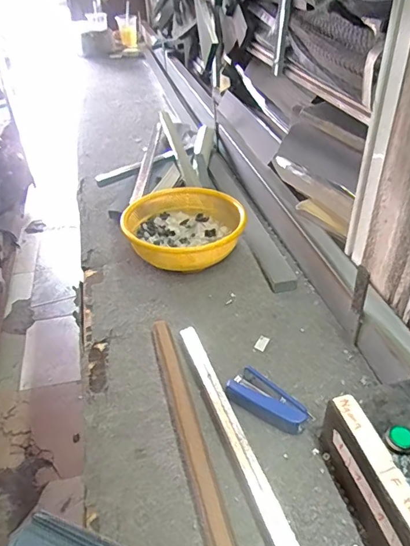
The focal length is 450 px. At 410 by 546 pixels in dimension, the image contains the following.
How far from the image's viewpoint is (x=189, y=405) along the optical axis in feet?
1.976

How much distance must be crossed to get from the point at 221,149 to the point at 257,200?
286mm

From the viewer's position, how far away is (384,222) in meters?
0.616

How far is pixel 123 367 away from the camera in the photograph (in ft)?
2.160

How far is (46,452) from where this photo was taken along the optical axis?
152.1 cm

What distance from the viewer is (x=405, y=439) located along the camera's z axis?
459 mm

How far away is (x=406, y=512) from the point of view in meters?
0.414

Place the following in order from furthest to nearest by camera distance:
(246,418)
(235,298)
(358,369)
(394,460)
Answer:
(235,298) > (358,369) > (246,418) > (394,460)

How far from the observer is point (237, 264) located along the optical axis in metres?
0.836

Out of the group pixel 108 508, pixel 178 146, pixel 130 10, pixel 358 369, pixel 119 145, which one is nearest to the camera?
pixel 108 508

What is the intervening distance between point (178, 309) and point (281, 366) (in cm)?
19.8

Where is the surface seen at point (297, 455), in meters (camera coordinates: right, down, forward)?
(0.111, 0.220, 0.544)

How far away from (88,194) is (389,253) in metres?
0.727

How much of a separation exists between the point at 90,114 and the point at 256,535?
4.612 ft

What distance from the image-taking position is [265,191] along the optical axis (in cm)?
102.2

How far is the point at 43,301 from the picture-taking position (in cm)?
219.1

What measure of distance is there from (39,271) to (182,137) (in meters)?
1.351

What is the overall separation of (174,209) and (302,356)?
1.423 ft

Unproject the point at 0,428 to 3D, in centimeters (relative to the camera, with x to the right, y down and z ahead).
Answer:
(-72.1, 54.7, 159.7)

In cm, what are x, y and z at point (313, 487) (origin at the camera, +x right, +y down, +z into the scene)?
(12.3, 24.4, 51.3)

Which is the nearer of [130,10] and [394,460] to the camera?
[394,460]

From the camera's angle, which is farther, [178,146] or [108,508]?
[178,146]

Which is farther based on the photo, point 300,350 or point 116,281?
point 116,281
